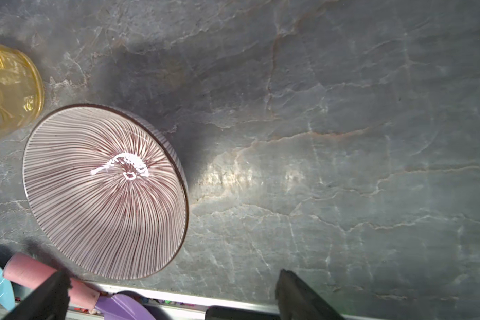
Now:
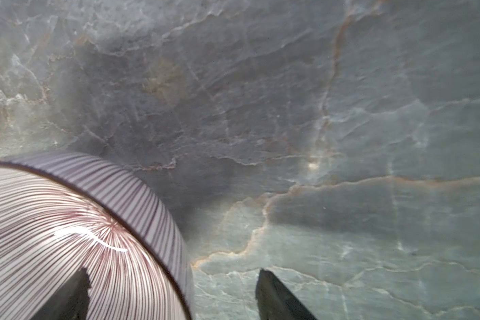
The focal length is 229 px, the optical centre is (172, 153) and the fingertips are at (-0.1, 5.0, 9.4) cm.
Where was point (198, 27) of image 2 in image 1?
[193, 38]
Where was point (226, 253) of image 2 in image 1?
[210, 196]
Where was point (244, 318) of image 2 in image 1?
[223, 252]
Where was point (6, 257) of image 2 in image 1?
[52, 192]
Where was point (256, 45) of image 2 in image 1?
[228, 50]
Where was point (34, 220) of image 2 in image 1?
[74, 168]
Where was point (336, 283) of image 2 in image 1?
[284, 213]
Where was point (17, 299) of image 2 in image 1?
[56, 226]
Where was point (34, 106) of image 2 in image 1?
[77, 88]
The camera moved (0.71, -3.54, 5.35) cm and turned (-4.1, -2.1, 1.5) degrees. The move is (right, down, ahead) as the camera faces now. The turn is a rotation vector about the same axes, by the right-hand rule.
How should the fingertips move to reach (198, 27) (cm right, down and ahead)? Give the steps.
Match in image 1: (193, 38)
Lens distortion: small, but non-square pixels can throw off triangulation
Depth ≈ 9.4 cm
Right of the camera ≈ 1.0 cm
Down from the camera ≈ -4.9 cm
From the fingertips = (right, down, depth) − fingertips = (1.0, -4.9, 9.4) − (-0.1, 5.0, 9.4) = (1.1, -9.9, 0.0) cm
Would closing now pinch that exact spot? no
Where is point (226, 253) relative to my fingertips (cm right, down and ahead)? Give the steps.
Match in image 1: (210, 196)
Lens distortion: small
Corrected for the turn = (210, 196) rotated by (4.1, 2.1, -1.5) degrees = (219, 178)
Shift in y = 178 − 253 = -75 px
Pixels from centre = 178 − 153 = 25 px
Depth = (focal length × move down − pixels from centre × move ahead) / shift = (229 × (-3.54) − 25 × 5.35) / (-75) = (-810.66 − 133.75) / (-75) = -944.41 / (-75) = 12.6 cm
Right of the camera ≈ 3.0 cm
Down from the camera ≈ 5.1 cm
From the fingertips = (right, down, depth) − fingertips = (3.0, 5.1, 12.6) − (-0.1, 5.0, 9.4) = (3.1, 0.1, 3.2) cm
Would closing now pinch that exact spot? no
